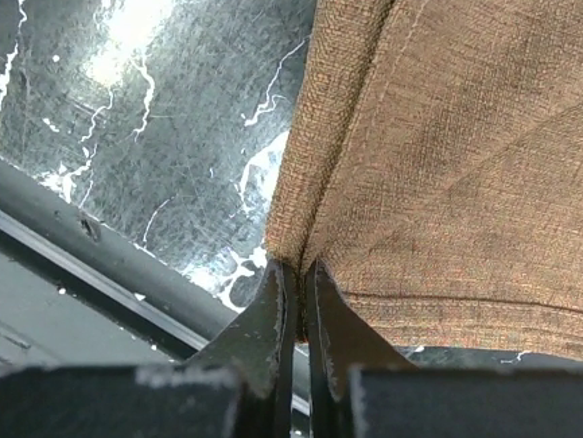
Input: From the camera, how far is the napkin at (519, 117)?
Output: Approximately 167 mm.
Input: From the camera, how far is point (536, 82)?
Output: Approximately 161 mm.
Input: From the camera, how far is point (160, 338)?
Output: Approximately 251 mm.
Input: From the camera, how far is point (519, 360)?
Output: Approximately 227 mm.
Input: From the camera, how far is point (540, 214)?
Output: Approximately 188 mm.
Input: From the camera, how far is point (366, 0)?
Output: Approximately 140 mm.
